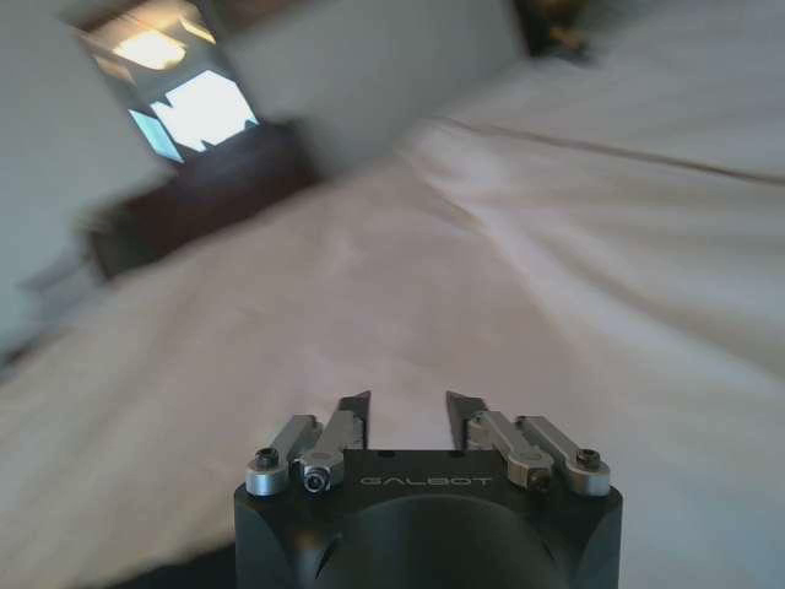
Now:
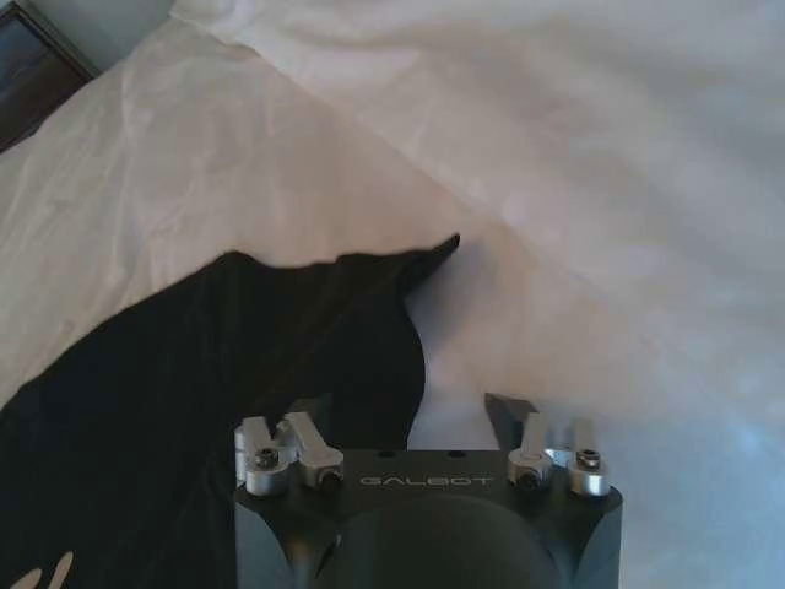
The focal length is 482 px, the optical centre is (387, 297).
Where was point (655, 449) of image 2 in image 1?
out of view
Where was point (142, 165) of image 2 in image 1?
[333, 308]
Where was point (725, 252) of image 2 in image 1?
out of view
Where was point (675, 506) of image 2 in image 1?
out of view
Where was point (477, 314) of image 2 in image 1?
out of view
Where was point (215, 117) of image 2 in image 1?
[417, 279]
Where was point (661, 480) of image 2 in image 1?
out of view
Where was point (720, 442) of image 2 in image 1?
out of view
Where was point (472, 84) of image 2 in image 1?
out of view
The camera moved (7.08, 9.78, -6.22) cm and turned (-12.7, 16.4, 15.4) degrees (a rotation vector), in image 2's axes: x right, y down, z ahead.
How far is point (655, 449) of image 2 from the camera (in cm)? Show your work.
Match in image 1: out of view, so can't triangulate
Estimated depth ≈ 16.3 cm
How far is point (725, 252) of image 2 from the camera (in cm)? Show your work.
Match in image 1: out of view, so can't triangulate
Estimated depth ≈ 16.6 cm
